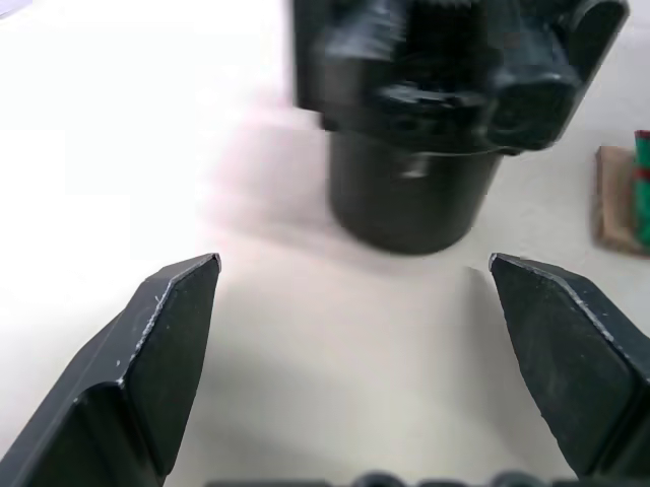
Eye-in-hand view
Q1. Looking at this photo, what's the depth of the spot at pixel column 479, row 442? Answer in cm.
A1. ~8.1 cm

Q2. Distance from camera to the spot at pixel column 337, row 261 minus distance to the spot at pixel column 458, row 374: what is it? Answer in cm.
A2. ~2.3 cm

Q3. Nearer to camera: the spot at pixel column 404, row 133, or the spot at pixel column 503, row 375?
A3. The spot at pixel column 404, row 133

Q4. Which of the spot at pixel column 613, row 336 or the spot at pixel column 415, row 404 is the shorter distance from the camera?
A4. The spot at pixel column 613, row 336

Q5. How far are the spot at pixel column 479, row 442 and the spot at pixel column 404, row 133 from each other? Answer in cm.
A5. ~6.4 cm

Q6. Between the spot at pixel column 337, row 261 and the spot at pixel column 458, row 374, how far is it? Answer in cm.
A6. ~4.3 cm

